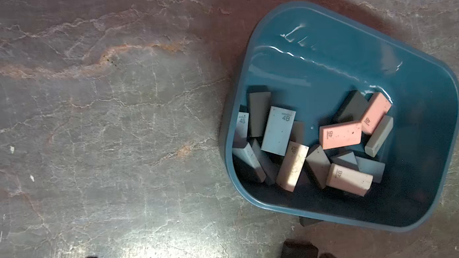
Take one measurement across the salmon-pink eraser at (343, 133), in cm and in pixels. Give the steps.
True span ≈ 4.9 cm
Edges: (319, 138), (361, 131)
Span in pixels = √((361 − 319)² + (138 − 131)²) = 43 px
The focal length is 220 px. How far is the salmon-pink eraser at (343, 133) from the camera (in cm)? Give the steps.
Depth = focal length × true span ÷ span in pixels = 220 × 4.9 ÷ 43 = 25.1 cm
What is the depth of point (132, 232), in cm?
23.2
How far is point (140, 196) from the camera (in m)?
0.230
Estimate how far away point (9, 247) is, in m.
0.207
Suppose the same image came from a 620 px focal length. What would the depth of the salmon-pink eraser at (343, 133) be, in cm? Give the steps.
Depth = focal length × true span ÷ span in pixels = 620 × 4.9 ÷ 43 = 70.7 cm
